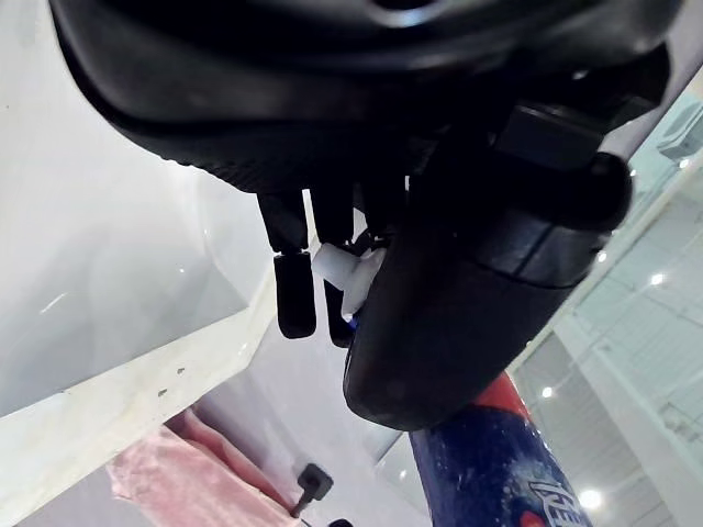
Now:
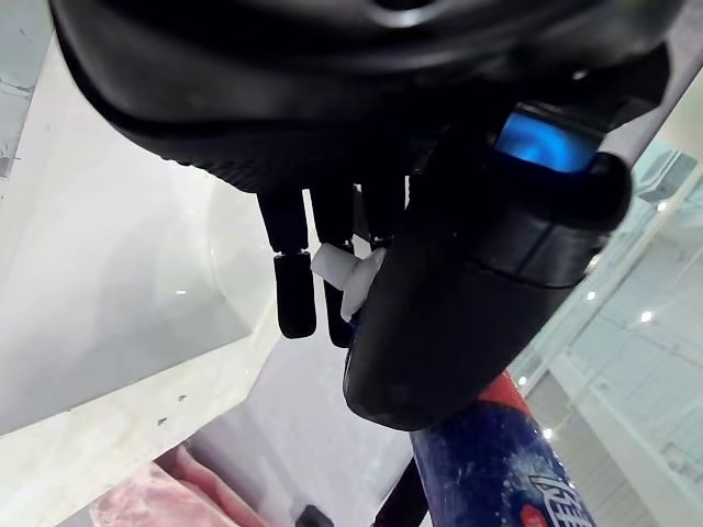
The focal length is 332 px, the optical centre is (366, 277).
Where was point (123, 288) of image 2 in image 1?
[108, 266]
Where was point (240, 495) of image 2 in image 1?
[246, 454]
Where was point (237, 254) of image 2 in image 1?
[228, 225]
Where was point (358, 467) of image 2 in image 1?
[358, 430]
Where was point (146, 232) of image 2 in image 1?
[129, 205]
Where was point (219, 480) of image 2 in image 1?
[224, 439]
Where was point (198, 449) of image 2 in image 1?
[204, 411]
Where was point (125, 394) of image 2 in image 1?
[120, 372]
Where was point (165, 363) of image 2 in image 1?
[158, 341]
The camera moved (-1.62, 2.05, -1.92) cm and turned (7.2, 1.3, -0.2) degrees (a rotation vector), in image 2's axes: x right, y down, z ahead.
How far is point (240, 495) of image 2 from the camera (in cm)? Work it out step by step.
Match in image 1: (246, 454)
Lens distortion: small
Without the rotation = (246, 454) rotated by (-7.2, -1.3, 0.2) degrees = (226, 513)
Parallax in y = 513 - 495 = 18 px
Pixels from centre = 513 - 277 = 236 px
Depth = (focal length · move down - pixels from centre · move ahead) / parallax = (332 · 2.05 - 236 · (-1.92)) / 18 = (680.6 - (-453.12)) / 18 = 1133.72 / 18 = 63.0 cm
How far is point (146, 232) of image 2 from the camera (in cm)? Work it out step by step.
Match in image 1: (129, 205)
Lens distortion: small
Without the rotation = (129, 205) rotated by (-7.2, -1.3, 0.2) degrees = (122, 246)
Parallax in x = 122 - 146 = -24 px
Pixels from centre = 122 - 366 = -244 px
Depth = (focal length · move right - pixels from centre · move ahead) / parallax = (332 · (-1.62) - (-244) · (-1.92)) / (-24) = (-537.84 - 468.48) / (-24) = -1006.32 / (-24) = 41.9 cm
